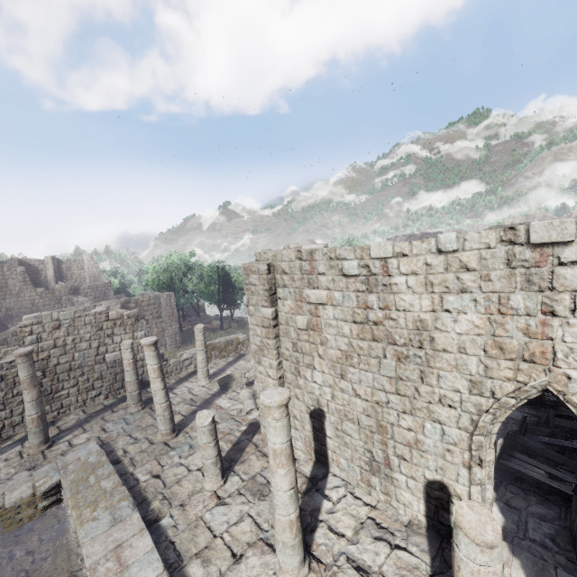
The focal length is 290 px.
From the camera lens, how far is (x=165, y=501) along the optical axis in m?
8.20

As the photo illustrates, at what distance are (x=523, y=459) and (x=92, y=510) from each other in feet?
39.2

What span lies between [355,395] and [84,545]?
289 inches

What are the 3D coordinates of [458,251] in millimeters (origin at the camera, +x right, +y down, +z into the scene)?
(3353, -738, 5691)

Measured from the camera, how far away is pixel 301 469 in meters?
9.12

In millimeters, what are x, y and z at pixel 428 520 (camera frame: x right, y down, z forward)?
(3341, 5532, 6875)

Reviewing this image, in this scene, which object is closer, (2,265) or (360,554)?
(360,554)

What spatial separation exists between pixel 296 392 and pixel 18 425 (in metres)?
12.7

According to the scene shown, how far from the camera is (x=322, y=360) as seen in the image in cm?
854

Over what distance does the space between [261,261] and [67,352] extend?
11213 millimetres

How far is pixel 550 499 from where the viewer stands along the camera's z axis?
728 centimetres

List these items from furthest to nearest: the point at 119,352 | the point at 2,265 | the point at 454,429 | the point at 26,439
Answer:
the point at 2,265, the point at 119,352, the point at 26,439, the point at 454,429

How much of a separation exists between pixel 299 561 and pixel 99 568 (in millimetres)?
4312

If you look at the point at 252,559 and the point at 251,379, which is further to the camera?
the point at 251,379

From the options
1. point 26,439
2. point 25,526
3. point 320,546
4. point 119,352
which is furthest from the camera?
point 119,352

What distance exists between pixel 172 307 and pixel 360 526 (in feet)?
86.0

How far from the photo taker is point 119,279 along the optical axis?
55969 millimetres

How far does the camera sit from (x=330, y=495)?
8.09 meters

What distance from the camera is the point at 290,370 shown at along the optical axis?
9.61 m

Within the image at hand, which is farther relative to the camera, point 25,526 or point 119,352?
point 119,352

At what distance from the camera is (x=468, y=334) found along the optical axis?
575 cm

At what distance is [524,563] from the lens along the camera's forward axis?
19.2ft

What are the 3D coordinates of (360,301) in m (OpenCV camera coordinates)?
(1.84, 0.34, 7.41)
